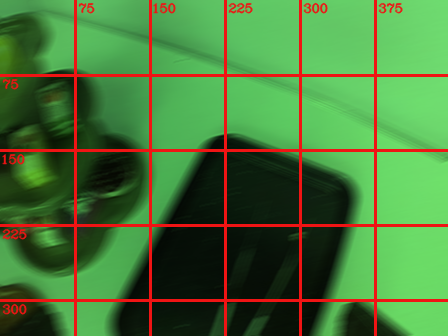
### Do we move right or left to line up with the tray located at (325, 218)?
right

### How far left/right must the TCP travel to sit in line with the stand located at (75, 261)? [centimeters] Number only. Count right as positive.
-17

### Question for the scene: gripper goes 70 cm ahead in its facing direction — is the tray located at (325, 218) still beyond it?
no

